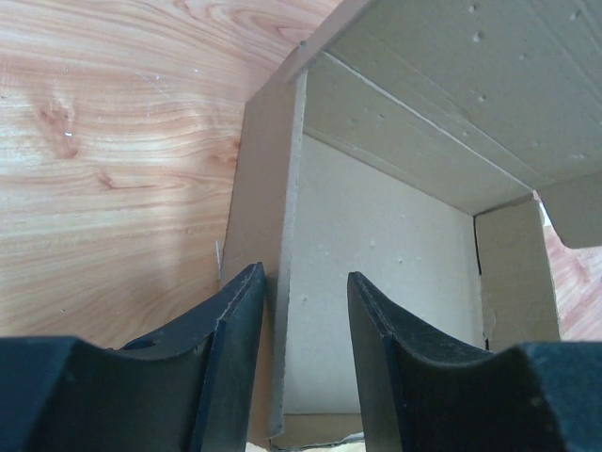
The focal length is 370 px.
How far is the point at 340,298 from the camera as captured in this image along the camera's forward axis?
0.785 feet

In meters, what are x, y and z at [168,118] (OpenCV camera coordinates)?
(-0.075, -0.061, 0.199)

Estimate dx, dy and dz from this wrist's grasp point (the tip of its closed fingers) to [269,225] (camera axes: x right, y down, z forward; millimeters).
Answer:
(-16, -20, 13)

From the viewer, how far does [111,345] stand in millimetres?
157

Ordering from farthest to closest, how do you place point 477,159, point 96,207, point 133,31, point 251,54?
point 477,159
point 251,54
point 133,31
point 96,207

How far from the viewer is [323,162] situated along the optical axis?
0.839 feet

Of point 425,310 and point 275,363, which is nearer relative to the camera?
point 275,363

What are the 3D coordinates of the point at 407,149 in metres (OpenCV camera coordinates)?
(0.073, -0.058, 0.267)

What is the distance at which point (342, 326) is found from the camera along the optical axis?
0.771 feet

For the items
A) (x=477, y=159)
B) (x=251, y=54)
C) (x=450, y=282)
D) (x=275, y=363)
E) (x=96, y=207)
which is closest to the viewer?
(x=275, y=363)

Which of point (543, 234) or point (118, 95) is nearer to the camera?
point (118, 95)

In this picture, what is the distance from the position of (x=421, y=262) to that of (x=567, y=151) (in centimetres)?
13.3

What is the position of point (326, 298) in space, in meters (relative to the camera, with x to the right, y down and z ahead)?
(0.013, 0.044, 0.233)

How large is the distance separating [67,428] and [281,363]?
0.106m

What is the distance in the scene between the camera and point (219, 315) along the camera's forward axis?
3.66 inches

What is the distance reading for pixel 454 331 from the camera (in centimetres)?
31.3

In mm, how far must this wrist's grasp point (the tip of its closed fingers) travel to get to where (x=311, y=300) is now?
79

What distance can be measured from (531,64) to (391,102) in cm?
7.4

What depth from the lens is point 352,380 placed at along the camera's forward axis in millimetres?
228

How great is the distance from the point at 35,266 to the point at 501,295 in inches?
14.02

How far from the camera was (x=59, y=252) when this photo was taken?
15.4 cm

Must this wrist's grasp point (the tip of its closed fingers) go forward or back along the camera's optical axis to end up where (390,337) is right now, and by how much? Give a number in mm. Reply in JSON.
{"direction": "back", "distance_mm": 69}

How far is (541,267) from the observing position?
12.72 inches

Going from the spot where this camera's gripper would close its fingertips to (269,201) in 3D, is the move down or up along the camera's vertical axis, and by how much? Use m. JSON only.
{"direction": "up", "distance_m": 0.031}

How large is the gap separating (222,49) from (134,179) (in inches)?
4.33

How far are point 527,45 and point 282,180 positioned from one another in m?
0.140

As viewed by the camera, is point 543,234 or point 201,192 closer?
point 201,192
